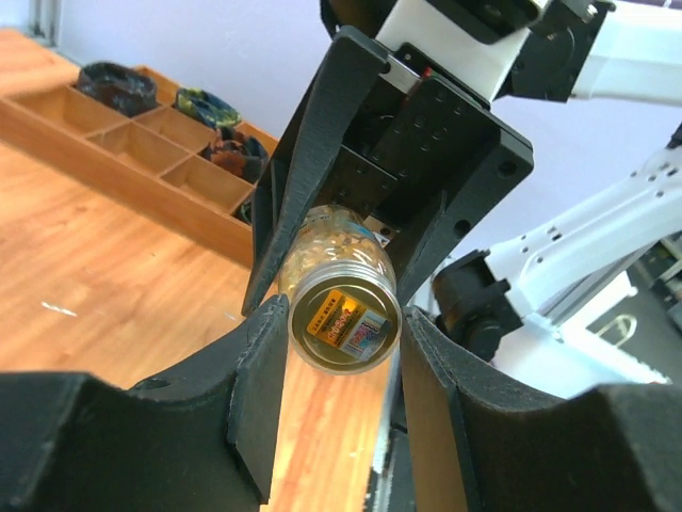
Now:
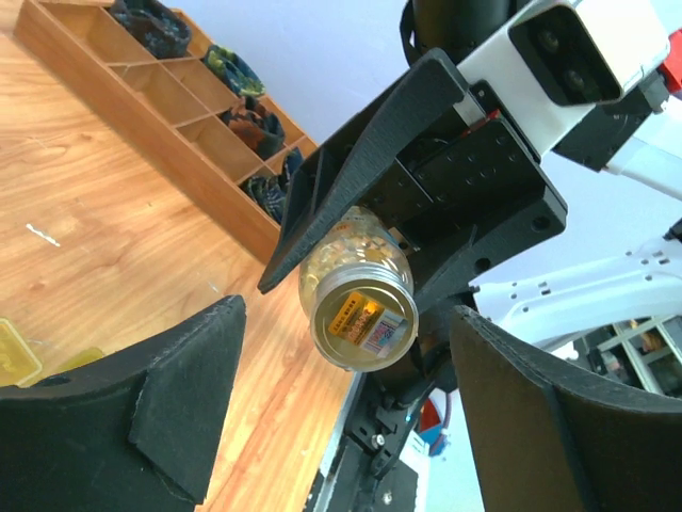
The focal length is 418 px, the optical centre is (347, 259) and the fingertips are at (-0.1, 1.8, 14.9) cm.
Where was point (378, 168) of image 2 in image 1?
[325, 161]
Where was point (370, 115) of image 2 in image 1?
[302, 112]
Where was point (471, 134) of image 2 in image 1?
[410, 101]
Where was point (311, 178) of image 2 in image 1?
[270, 191]
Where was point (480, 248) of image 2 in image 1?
[453, 211]
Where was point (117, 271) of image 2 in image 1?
[135, 325]
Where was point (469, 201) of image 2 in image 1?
[435, 167]
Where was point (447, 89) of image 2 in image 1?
[366, 62]
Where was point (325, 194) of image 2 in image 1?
[281, 203]
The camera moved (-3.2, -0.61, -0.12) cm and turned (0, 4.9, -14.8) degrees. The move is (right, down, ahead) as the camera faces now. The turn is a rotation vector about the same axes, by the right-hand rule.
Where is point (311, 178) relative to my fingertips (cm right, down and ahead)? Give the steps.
Same point in image 1: (270, 191)
Lens distortion: small
Without the rotation = (270, 191) rotated by (0, -4.9, 14.8) degrees = (253, 167)
Shift in x = 253 - 311 = -58 px
Pixels from centre = 253 - 347 = -94 px
Depth = (focal length * move right - pixels from centre * move ahead) / shift = (418 * (-3.2) - (-94) * (-0.12)) / (-58) = (-1337.6 - 11.28) / (-58) = -1348.88 / (-58) = 23.3 cm
Right of the camera = (x - centre x) * depth / focal length = (311 - 347) * 23.3 / 418 = -2.0 cm
Down from the camera = (y - centre y) * depth / focal length = (178 - 259) * 23.3 / 418 = -4.5 cm
From the fingertips = (right, down, depth) - fingertips = (-2.0, -4.5, 23.3) - (-0.1, 1.8, 14.9) = (-1.9, -6.3, 8.4) cm
Between the fingers? no
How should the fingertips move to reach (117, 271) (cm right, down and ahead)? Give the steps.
Same point in image 1: (135, 325)
Lens distortion: small
Without the rotation = (135, 325) rotated by (0, -4.9, 14.8) degrees = (78, 264)
Shift in x = 78 - 117 = -39 px
Pixels from centre = 78 - 347 = -269 px
Depth = (focal length * move right - pixels from centre * move ahead) / shift = (418 * (-3.2) - (-269) * (-0.12)) / (-39) = (-1337.6 - 32.28) / (-39) = -1369.88 / (-39) = 35.1 cm
Right of the camera ≈ -19.5 cm
Down from the camera ≈ 1.0 cm
From the fingertips = (right, down, depth) - fingertips = (-19.5, 1.0, 35.1) - (-0.1, 1.8, 14.9) = (-19.4, -0.8, 20.2) cm
Between the fingers? no
